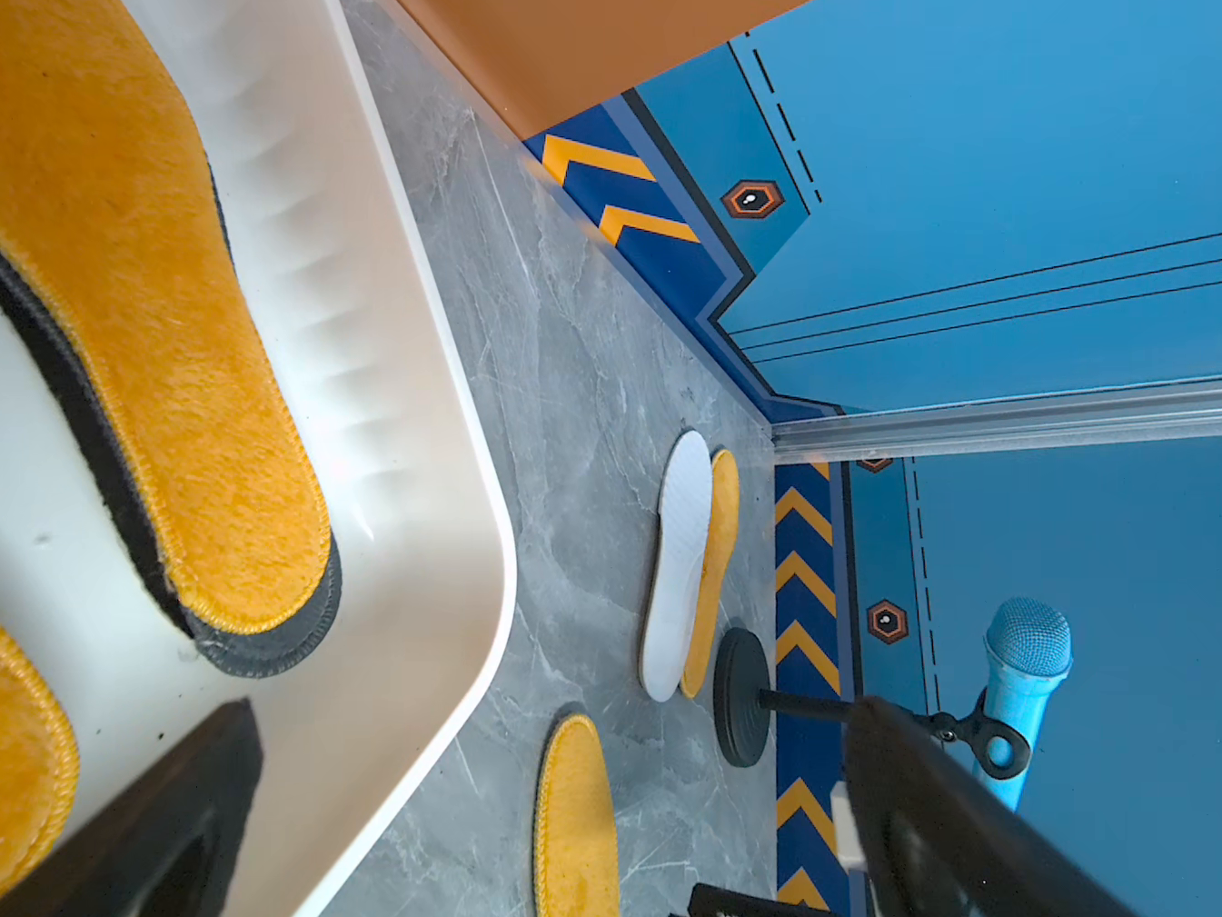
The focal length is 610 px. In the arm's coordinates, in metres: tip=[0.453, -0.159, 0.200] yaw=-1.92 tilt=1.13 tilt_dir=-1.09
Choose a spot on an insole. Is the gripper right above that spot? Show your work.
Insole: at (34, 111)
Going straight down, the gripper lands at: (102, 648)
Error right in the picture ≈ -0.049 m
Error up in the picture ≈ 0.142 m
Picture right, in the arm's axes = (cos(yaw), sin(yaw)) = (cos(-1.92), sin(-1.92)) = (-0.342, -0.940)
Picture up, in the arm's axes = (-sin(yaw), cos(yaw)) = (0.940, -0.342)
Move = error right × picture right + error up × picture up = -0.049 × (-0.342, -0.940) + 0.142 × (0.940, -0.342) = (0.150, -0.003) m
Target = tip + move = (0.453, -0.159) + (0.150, -0.003) = (0.603, -0.162) m
Length of the move = √(0.150² + (-0.003)²) = 0.150 m
Lined up (within 0.02 m)? 0.150 ≥ 0.02, so no
